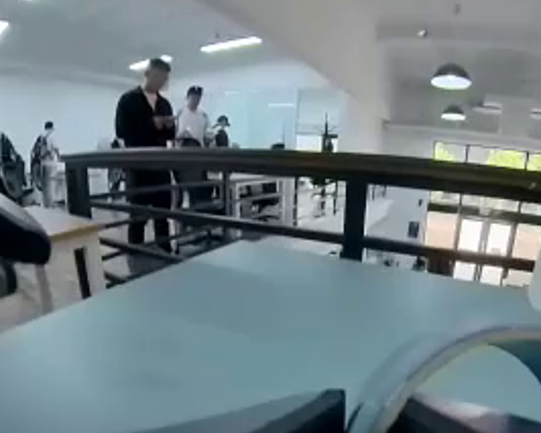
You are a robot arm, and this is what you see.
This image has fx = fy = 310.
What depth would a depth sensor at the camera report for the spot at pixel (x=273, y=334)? Roughly 0.426 meters.
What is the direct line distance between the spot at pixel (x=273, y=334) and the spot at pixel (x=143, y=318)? Roughly 0.210 meters.
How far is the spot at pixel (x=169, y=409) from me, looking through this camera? Roughly 0.289 meters.
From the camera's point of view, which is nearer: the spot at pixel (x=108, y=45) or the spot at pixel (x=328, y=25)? The spot at pixel (x=328, y=25).
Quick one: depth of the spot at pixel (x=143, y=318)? Roughly 0.477 meters.
